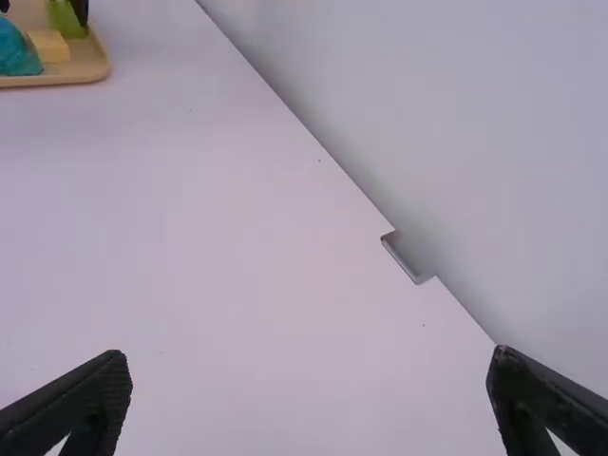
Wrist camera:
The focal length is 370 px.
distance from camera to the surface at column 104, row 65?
Approx. 0.448 m.
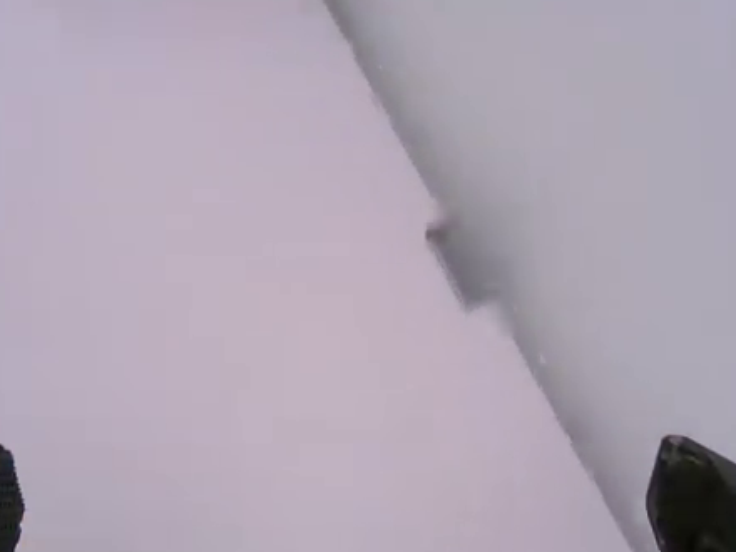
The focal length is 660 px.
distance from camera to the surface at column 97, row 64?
Approx. 0.375 m.
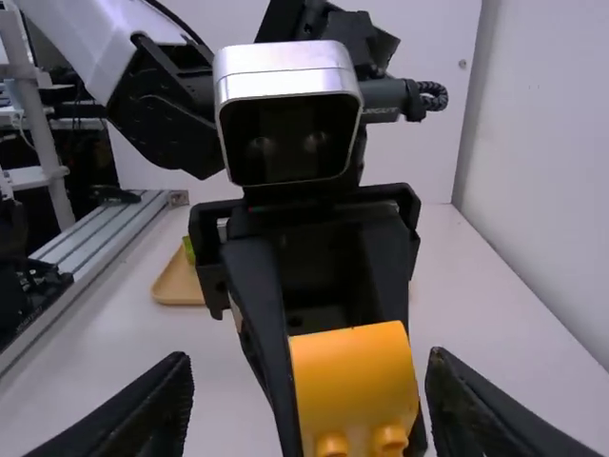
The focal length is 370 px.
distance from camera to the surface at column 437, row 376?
Approx. 0.087 m.
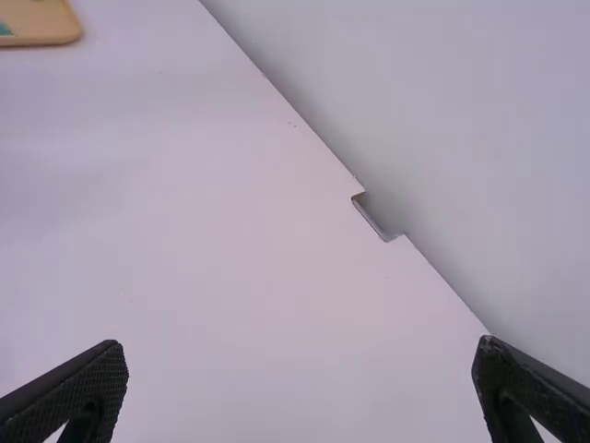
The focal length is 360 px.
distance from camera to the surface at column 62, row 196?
Approx. 0.304 m.
